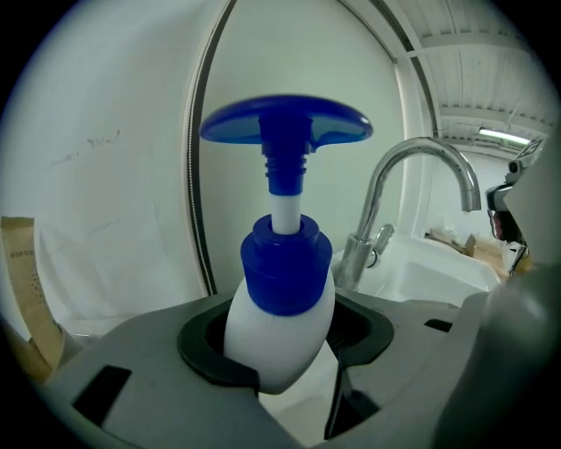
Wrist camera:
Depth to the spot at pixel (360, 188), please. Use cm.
About 50.4 centimeters.
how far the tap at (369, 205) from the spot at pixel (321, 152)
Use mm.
The distance is about 260 millimeters.
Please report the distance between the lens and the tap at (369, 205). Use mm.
Roughly 178 millimeters from the viewpoint.
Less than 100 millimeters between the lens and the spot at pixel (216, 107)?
Nope.
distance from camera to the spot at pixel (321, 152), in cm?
About 35.9 centimeters from the camera.
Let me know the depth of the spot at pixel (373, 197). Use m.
It's 0.171 meters away.
